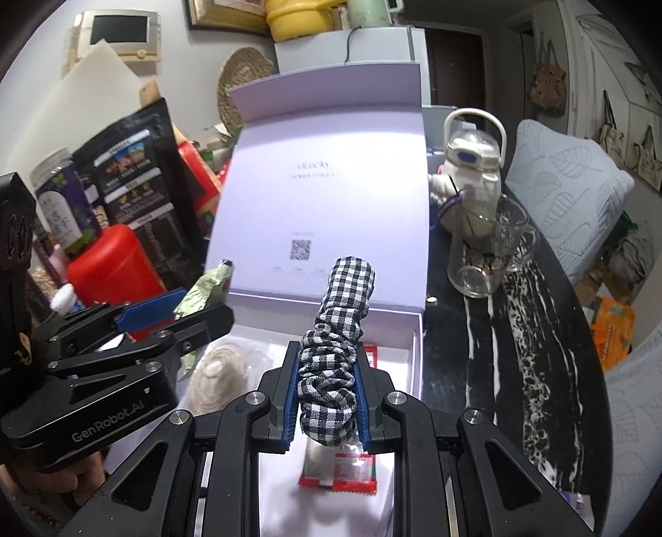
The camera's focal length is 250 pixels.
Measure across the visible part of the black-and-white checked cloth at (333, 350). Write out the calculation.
Physical size ≈ 2.3 cm
Opposite edges: (302, 346), (355, 353)
Size in pixels = √((355 - 302)² + (353 - 346)²) = 53 px
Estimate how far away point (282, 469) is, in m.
0.162
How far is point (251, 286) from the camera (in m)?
0.238
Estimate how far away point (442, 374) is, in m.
0.211
